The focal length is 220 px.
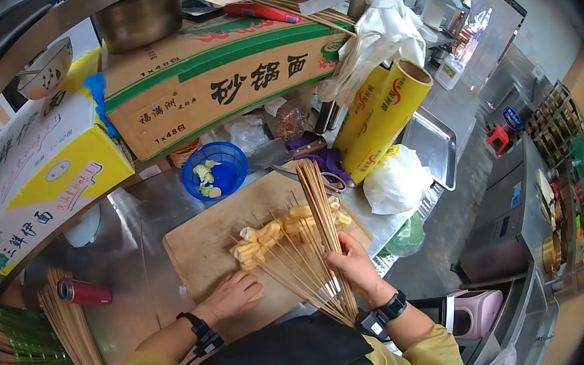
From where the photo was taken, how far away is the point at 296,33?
0.302 metres

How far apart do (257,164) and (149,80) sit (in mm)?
449

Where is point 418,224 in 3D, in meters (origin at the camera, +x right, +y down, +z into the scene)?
(0.801, 0.264, 1.225)

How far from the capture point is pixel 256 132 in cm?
68.9

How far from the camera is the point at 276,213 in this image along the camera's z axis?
0.591 m

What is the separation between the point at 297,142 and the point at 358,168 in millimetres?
199

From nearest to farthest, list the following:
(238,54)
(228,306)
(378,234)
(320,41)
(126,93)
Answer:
(126,93), (238,54), (320,41), (228,306), (378,234)

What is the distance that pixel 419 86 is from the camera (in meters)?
0.329

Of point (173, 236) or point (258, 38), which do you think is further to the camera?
point (173, 236)

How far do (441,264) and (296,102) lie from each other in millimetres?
1793

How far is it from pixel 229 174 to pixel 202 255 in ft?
0.794

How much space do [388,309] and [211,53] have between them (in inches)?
18.73

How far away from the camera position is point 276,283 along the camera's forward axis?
50.2cm

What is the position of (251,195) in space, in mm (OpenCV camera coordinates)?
(-108, 35, 586)

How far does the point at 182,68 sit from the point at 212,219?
40.2 cm

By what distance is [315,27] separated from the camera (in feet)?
1.069

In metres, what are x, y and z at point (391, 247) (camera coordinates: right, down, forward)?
(0.586, 0.379, 1.174)

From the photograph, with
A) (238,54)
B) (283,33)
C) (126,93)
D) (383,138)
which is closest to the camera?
(126,93)

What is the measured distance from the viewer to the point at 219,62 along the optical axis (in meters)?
0.256

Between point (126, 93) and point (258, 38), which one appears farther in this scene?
point (258, 38)

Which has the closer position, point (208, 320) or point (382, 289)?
point (382, 289)

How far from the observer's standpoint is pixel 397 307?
0.300m

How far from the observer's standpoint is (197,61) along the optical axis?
0.241 m
